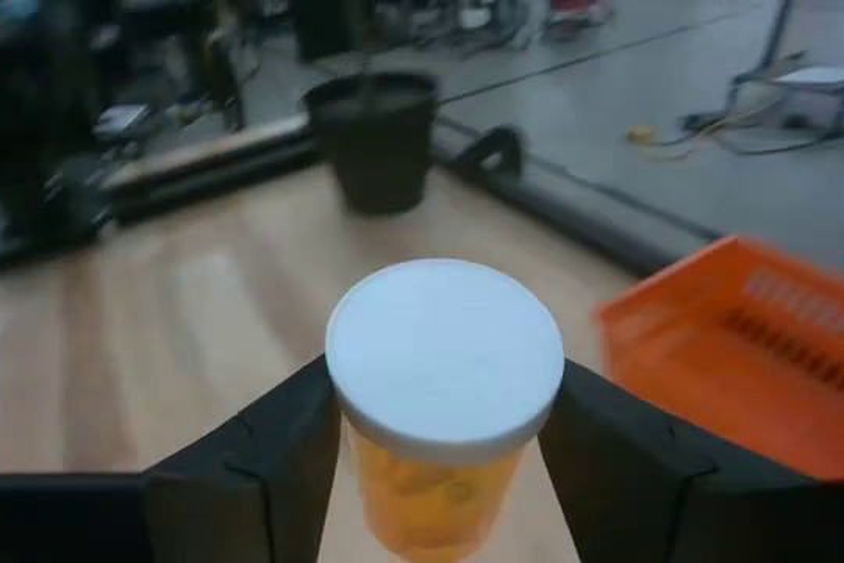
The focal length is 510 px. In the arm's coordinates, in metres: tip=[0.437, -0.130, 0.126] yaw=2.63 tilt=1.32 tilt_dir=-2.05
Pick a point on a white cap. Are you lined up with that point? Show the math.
White cap: at (444, 347)
Spot straight below the gripper: (438, 371)
Gap right in the image ≈ 0.001 m
Gap up in the image ≈ -0.010 m, after correcting for the viewing angle (in raw pixels, the point is above the landing spot)
Image right, in the arm's axes = (cos(yaw), sin(yaw)) = (cos(2.63), sin(2.63)) = (-0.872, 0.490)
Image up, in the arm's axes = (-sin(yaw), cos(yaw)) = (-0.490, -0.872)
Move = gap right · image right + gap up · image up = 0.001 · (-0.872, 0.490) + (-0.010) · (-0.490, -0.872) = (0.004, 0.009) m
Target = tip + move = (0.437, -0.130) + (0.004, 0.009) = (0.441, -0.121) m
Length of the move = √(0.004² + 0.009²) = 0.010 m
Lined up (within 0.02 m)? 0.010 < 0.02, so yes
